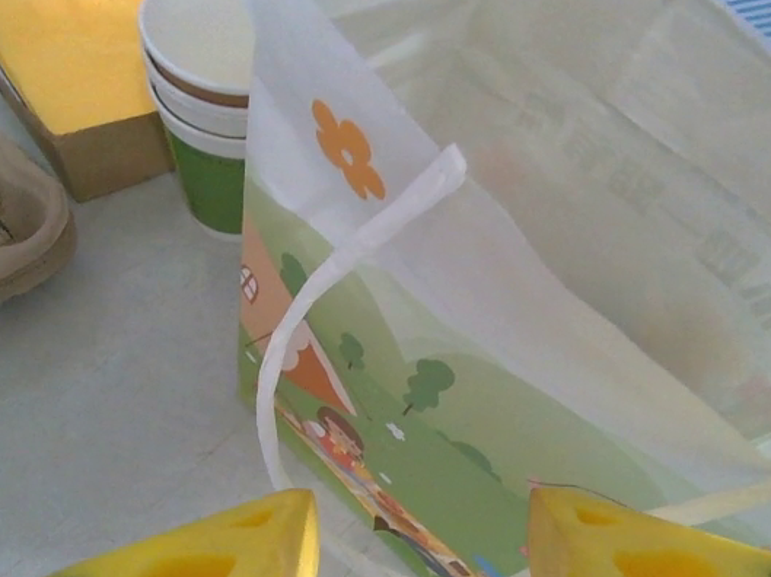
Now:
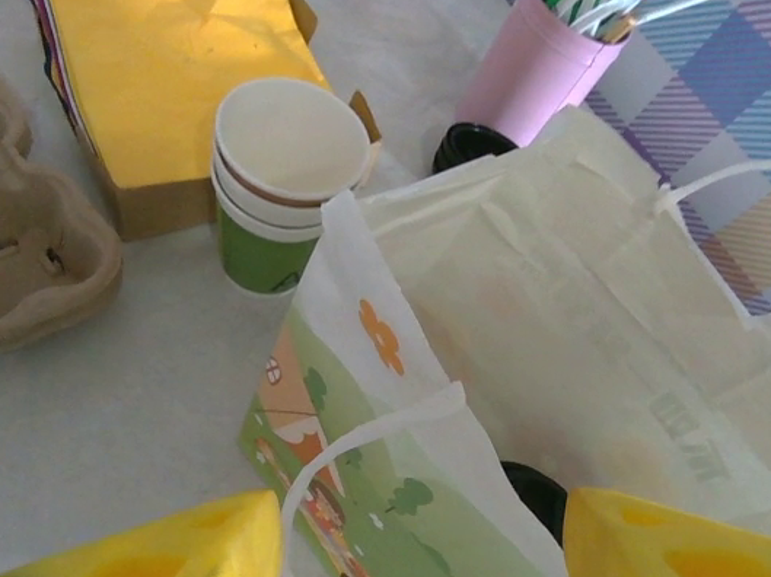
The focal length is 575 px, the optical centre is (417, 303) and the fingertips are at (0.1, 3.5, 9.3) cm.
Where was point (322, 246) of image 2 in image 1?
[258, 59]
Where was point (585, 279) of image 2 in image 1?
[596, 113]
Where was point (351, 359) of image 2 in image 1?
[321, 213]
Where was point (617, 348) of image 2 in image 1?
[647, 192]
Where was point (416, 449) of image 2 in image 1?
[421, 312]
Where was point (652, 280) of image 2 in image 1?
[679, 88]
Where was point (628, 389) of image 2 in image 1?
[667, 239]
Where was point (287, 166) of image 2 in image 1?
[232, 62]
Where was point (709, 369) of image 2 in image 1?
[764, 183]
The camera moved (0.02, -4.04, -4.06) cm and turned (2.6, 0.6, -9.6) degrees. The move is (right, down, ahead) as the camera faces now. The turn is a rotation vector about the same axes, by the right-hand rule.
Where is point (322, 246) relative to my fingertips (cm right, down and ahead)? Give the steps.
Same point in image 1: (258, 59)
Lens distortion: small
Corrected for the turn = (258, 59) rotated by (-2.6, -0.6, 9.6) degrees = (295, 66)
Parallax in y = 66 - 246 = -180 px
Pixels from centre = 66 - 303 = -237 px
Depth = (focal length * move down - pixels from centre * move ahead) / parallax = (575 * (-4.04) - (-237) * (-4.06)) / (-180) = (-2323 - 962.22) / (-180) = -3285.22 / (-180) = 18.3 cm
Right of the camera = (x - centre x) * depth / focal length = (322 - 417) * 18.3 / 575 = -3.0 cm
Down from the camera = (y - centre y) * depth / focal length = (246 - 303) * 18.3 / 575 = -1.8 cm
From the fingertips = (right, down, depth) - fingertips = (-3.0, -1.8, 18.3) - (0.1, 3.5, 9.3) = (-3.1, -5.3, 9.0) cm
Between the fingers? no
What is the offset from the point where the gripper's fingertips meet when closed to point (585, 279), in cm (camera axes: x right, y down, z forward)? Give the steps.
Same point in image 1: (596, 113)
Lens distortion: small
Corrected for the turn = (596, 113) rotated by (-2.6, -0.6, 9.6) degrees = (614, 173)
Parallax in y = 173 - 279 = -106 px
Pixels from centre = 173 - 303 = -130 px
Depth = (focal length * move down - pixels from centre * move ahead) / parallax = (575 * (-4.04) - (-130) * (-4.06)) / (-106) = (-2323 - 527.8) / (-106) = -2850.8 / (-106) = 26.9 cm
Right of the camera = (x - centre x) * depth / focal length = (585 - 417) * 26.9 / 575 = 7.9 cm
Down from the camera = (y - centre y) * depth / focal length = (279 - 303) * 26.9 / 575 = -1.1 cm
From the fingertips = (right, down, depth) - fingertips = (7.9, -1.1, 26.9) - (0.1, 3.5, 9.3) = (7.8, -4.6, 17.6) cm
Between the fingers? no
